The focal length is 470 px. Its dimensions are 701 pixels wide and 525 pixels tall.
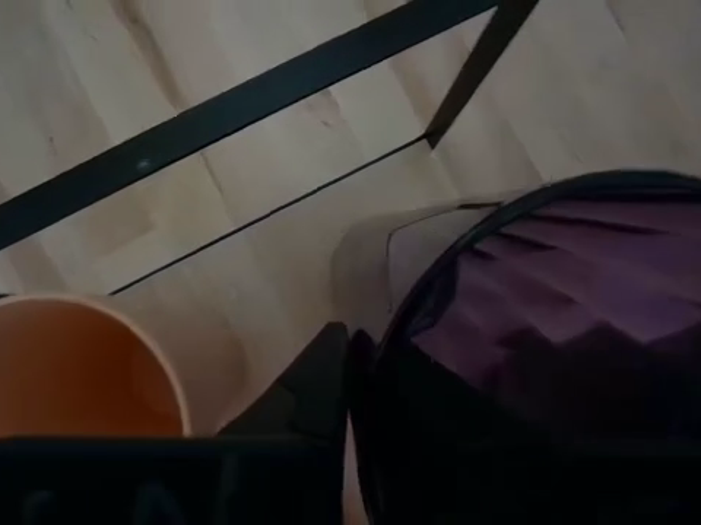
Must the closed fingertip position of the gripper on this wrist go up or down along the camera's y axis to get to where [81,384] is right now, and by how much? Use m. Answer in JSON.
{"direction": "down", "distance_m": 0.028}

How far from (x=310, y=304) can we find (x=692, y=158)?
0.861ft

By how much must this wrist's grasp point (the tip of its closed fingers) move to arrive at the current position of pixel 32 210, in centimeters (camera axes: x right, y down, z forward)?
(-8.5, -3.4, 0.7)

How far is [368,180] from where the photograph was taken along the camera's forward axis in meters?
0.302

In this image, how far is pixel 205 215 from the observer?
29.4cm

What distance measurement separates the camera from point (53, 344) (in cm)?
15.6

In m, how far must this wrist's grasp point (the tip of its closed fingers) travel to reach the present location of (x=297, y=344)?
0.187

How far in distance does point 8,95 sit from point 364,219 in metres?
0.246

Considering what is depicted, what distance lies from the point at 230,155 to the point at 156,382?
0.147 meters

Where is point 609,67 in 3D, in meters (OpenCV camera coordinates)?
(0.168, -0.127, 0.317)

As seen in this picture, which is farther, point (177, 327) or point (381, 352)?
point (177, 327)

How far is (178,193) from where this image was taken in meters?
0.294

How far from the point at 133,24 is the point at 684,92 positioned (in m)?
0.362

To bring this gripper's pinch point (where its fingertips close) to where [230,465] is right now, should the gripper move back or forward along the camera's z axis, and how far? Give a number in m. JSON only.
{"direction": "back", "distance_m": 0.076}

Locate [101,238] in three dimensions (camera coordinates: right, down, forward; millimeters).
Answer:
(-158, -15, 290)

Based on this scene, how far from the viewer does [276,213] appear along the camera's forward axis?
0.296m

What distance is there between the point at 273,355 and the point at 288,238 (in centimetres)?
7.3

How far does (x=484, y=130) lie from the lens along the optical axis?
1.015ft

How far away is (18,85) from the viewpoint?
293mm

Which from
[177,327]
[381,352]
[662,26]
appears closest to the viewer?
[381,352]

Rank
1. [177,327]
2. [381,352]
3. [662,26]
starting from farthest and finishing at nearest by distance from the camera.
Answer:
[662,26] > [177,327] > [381,352]

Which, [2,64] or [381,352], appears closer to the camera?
[381,352]

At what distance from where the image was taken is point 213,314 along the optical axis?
0.950 ft

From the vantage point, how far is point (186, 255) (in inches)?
11.49

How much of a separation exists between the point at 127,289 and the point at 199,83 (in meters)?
0.140

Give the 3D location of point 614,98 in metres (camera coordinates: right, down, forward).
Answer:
(0.170, -0.106, 0.316)

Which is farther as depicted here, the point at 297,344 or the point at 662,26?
the point at 662,26
